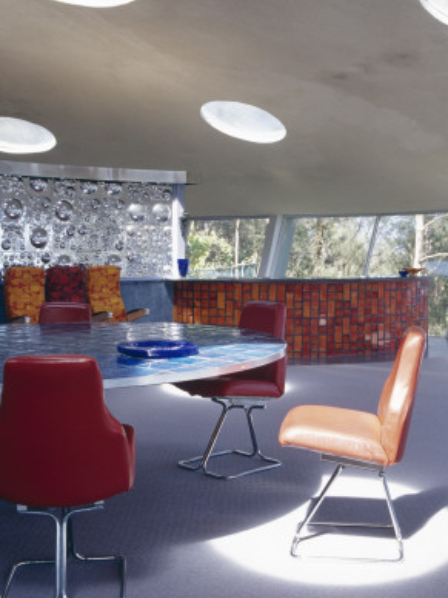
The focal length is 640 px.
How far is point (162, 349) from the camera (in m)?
2.455
